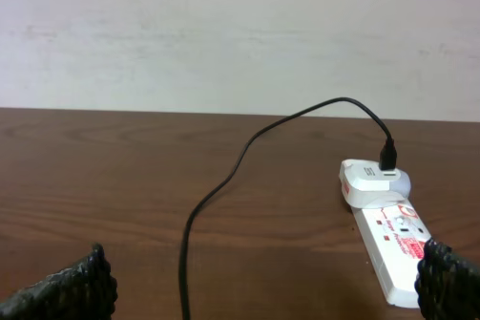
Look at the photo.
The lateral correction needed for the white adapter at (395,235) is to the right.
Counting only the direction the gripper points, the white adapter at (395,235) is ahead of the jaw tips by 18 cm.
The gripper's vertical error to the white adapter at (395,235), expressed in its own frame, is 12 cm down.
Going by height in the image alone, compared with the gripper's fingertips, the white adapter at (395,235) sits higher.
